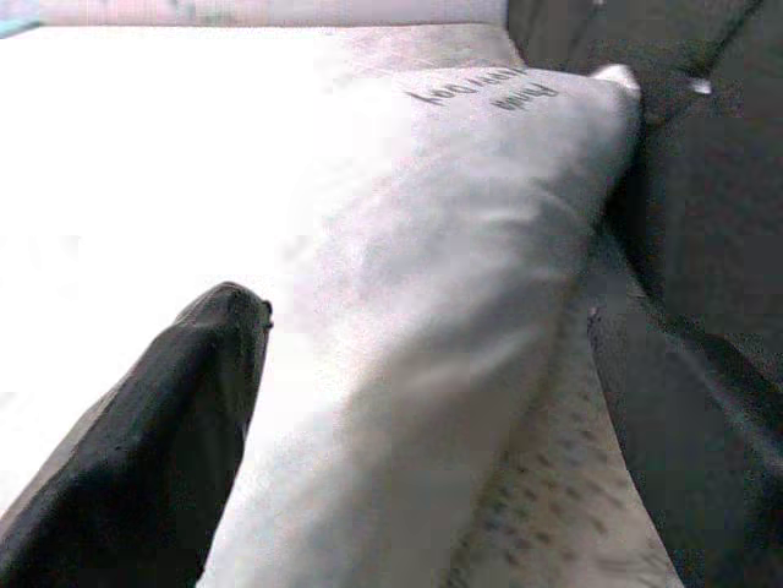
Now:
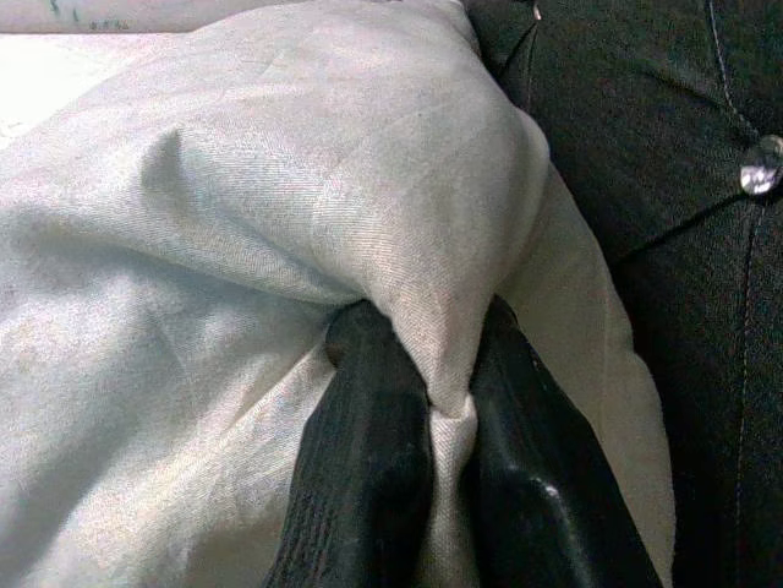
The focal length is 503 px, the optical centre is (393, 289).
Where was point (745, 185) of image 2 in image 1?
out of view
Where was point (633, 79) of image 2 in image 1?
out of view
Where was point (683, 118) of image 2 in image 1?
out of view
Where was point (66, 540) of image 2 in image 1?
out of view
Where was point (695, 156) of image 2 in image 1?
out of view
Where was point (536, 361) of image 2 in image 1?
on the gripper
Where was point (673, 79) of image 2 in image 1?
out of view
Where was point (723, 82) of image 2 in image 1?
out of view
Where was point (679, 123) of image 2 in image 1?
out of view
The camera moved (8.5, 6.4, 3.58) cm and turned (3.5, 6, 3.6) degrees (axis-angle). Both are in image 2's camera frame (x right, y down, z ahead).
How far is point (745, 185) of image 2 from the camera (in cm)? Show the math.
Same point in image 1: out of view, so can't triangulate
Depth by eye ≈ 17.6 cm
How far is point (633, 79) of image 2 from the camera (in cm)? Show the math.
Same point in image 1: out of view, so can't triangulate
Depth by eye ≈ 23.8 cm
